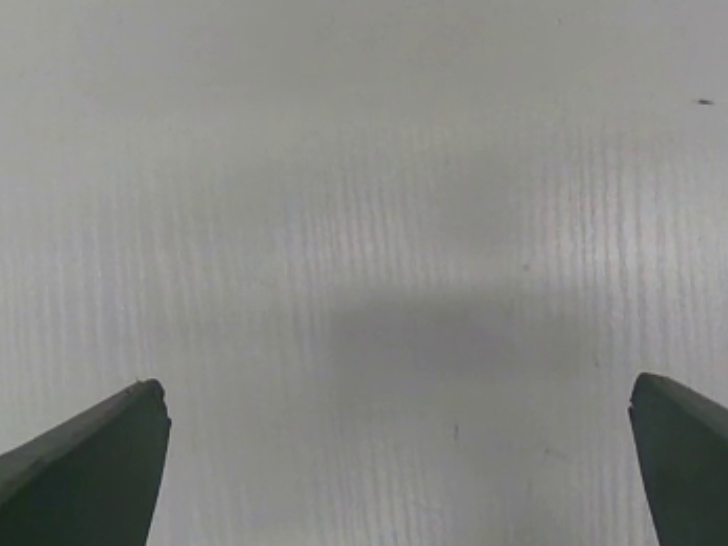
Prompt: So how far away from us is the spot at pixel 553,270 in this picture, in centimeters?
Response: 23.7 centimeters.

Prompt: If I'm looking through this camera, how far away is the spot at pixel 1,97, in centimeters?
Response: 25.9 centimeters.

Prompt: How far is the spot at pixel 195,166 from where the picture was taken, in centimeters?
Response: 25.1 centimeters.

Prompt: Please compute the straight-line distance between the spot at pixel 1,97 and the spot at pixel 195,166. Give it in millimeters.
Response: 66 millimeters.

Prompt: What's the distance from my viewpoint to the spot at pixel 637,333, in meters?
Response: 0.234 meters.

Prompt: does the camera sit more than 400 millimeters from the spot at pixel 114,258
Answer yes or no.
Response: No.

